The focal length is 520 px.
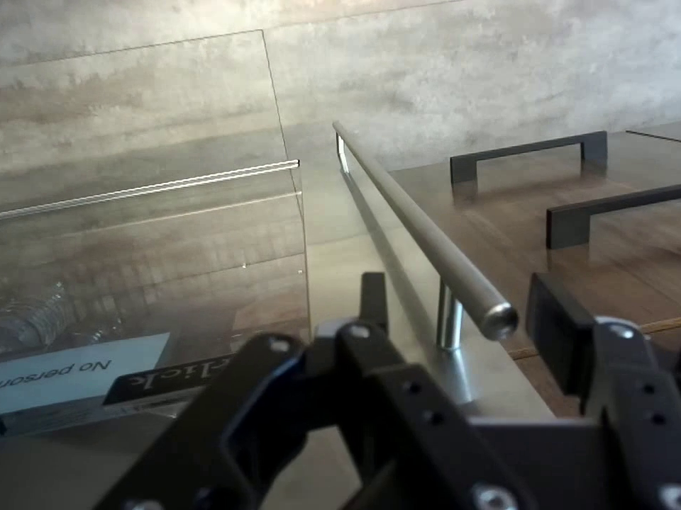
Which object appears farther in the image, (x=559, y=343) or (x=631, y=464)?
(x=559, y=343)

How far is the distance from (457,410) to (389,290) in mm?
188

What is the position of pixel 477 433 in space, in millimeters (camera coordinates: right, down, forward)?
(22, 28, 81)

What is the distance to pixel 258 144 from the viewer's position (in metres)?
0.88

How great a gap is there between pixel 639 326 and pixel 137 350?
0.963 ft

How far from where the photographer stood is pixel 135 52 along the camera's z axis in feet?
2.69

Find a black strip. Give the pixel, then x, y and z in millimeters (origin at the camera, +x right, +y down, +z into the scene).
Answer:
(167, 375), at (-78, 54, 238)

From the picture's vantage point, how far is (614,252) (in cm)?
39.3

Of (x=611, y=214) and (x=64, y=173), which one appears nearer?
(x=611, y=214)

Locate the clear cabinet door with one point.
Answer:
(210,283)

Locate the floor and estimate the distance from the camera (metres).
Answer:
[118, 78], 0.831 metres

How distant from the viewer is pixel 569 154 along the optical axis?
0.70m

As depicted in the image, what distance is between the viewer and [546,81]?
34.81 inches

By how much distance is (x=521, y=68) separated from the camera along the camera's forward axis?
0.87 m

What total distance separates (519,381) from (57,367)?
25.8 centimetres

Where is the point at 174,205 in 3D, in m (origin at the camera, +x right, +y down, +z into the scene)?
(-0.226, -0.068, 0.723)

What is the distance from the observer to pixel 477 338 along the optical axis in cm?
21.3

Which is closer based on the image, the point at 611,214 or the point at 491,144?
the point at 611,214

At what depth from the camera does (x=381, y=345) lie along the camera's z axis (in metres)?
0.12

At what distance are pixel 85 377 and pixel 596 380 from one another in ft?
0.88
